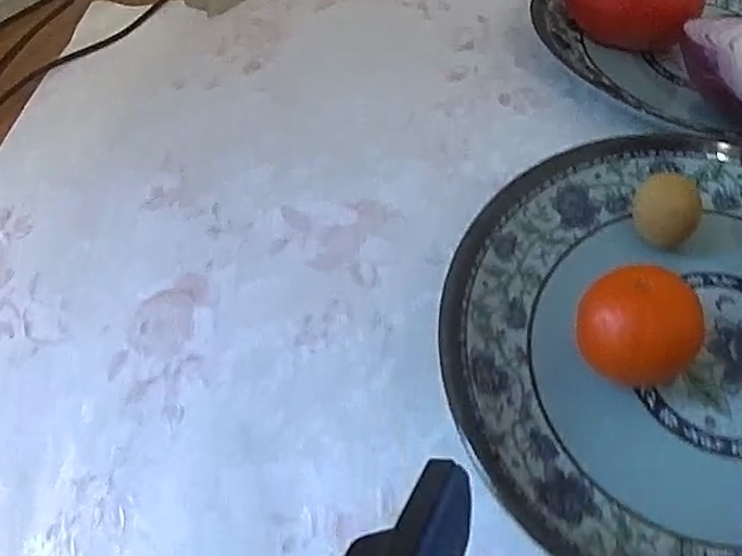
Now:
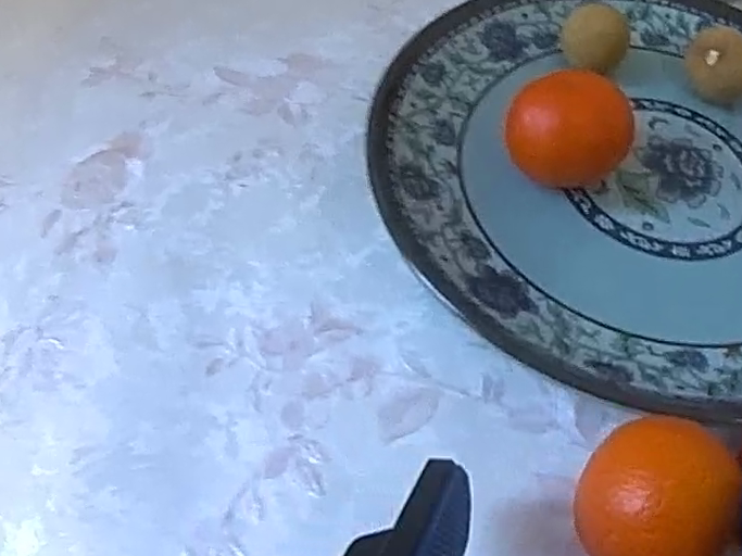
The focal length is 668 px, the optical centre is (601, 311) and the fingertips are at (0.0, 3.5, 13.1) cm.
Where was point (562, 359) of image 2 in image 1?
out of view
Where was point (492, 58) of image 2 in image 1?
[564, 225]
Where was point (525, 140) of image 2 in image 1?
[596, 341]
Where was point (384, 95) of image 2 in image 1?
[456, 275]
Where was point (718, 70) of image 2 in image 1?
out of view
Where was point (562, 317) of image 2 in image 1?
[624, 523]
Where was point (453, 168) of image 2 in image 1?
[523, 355]
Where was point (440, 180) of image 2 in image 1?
[510, 370]
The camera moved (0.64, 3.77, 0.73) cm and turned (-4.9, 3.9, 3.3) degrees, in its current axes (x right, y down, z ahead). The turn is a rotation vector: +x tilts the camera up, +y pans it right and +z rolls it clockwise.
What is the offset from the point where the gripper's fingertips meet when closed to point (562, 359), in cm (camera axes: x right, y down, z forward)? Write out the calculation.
Match in image 1: out of view, so can't triangulate
Depth by eye ~ 14.5 cm
Right of the camera = (x - centre x) * depth / focal length = (562 - 601) * 14.5 / 668 = -0.8 cm
Down from the camera = (y - centre y) * depth / focal length = (359 - 311) * 14.5 / 668 = 1.0 cm
From the fingertips = (right, down, depth) - fingertips = (-0.8, 1.0, 14.5) - (0.0, 3.5, 13.1) = (-0.8, -2.5, 1.4) cm
Is that point where the fingertips would close? no
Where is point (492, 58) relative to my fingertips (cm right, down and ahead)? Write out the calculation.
Match in image 1: (564, 225)
Lens distortion: too large to triangulate
Depth by eye ~ 20.7 cm
Right of the camera ~ -3.6 cm
Down from the camera ~ -8.3 cm
From the fingertips = (right, down, depth) - fingertips = (-3.6, -8.3, 20.7) - (0.0, 3.5, 13.1) = (-3.6, -11.8, 7.6) cm
Is that point where the fingertips would close? no
